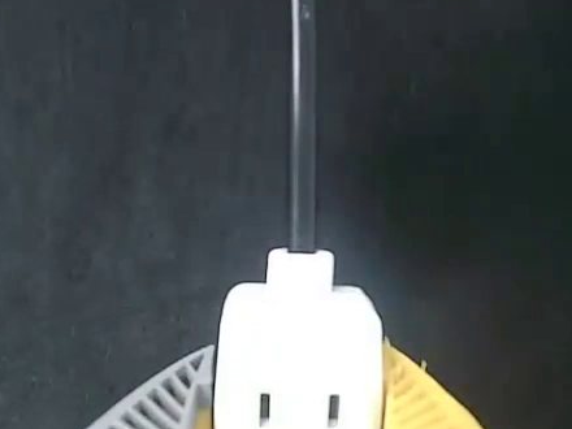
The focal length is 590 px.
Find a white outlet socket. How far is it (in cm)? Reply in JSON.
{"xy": [295, 416], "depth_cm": 11.6}
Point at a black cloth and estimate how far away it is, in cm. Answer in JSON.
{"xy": [21, 164], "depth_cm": 18.7}
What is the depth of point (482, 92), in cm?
18.0
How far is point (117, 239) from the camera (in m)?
0.195
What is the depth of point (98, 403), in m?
0.215
